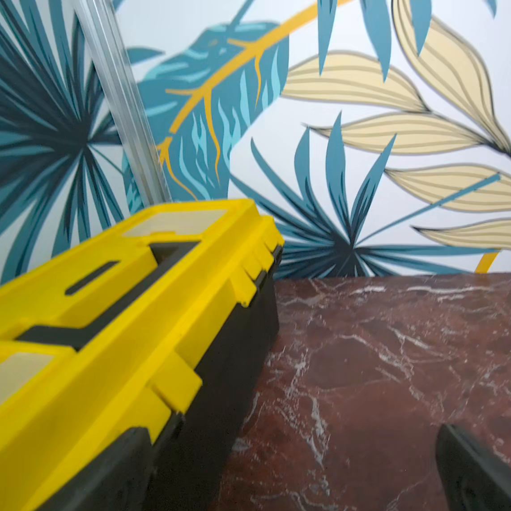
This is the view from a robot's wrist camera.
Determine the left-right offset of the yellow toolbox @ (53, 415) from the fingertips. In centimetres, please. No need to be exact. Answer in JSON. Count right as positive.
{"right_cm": -10}
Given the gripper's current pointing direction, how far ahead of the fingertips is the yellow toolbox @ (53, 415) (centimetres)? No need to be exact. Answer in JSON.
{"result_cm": 2}
